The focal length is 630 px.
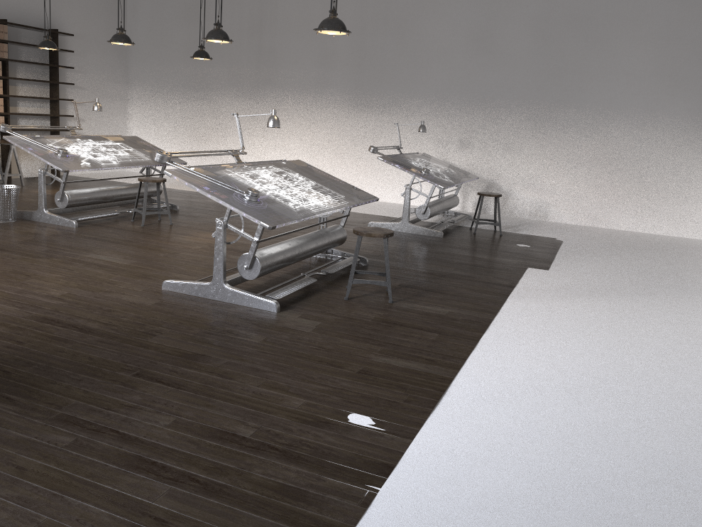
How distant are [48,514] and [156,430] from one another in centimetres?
62

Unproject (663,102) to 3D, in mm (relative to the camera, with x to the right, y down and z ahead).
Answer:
(4389, -2260, 8768)

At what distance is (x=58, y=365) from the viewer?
10.7ft

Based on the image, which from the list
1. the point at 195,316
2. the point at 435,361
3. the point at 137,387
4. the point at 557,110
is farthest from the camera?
the point at 557,110

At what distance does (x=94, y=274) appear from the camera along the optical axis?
4961 mm

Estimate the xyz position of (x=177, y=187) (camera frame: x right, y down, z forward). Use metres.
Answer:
(-2.94, -1.28, 10.55)

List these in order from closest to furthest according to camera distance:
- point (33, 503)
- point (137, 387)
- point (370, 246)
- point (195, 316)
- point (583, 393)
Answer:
point (33, 503)
point (137, 387)
point (583, 393)
point (195, 316)
point (370, 246)

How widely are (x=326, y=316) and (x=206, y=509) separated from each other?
7.32 feet

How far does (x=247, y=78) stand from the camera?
11.2m

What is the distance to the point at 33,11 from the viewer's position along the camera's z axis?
10.1 meters

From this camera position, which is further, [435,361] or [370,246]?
[370,246]

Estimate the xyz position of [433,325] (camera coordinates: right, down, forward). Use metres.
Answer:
(0.56, 0.42, 4.31)

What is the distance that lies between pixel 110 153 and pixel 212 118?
4.45 meters

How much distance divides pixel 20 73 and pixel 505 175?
797 centimetres

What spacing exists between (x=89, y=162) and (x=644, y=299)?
19.0 feet

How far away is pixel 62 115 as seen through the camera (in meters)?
10.6

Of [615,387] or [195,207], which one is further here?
[195,207]

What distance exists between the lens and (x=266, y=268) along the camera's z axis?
4518 mm

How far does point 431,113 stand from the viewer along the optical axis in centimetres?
1005

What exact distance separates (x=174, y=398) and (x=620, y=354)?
2731 mm

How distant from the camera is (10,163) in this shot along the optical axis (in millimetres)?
9206

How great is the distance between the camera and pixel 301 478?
2420mm

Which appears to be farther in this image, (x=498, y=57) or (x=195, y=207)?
(x=498, y=57)
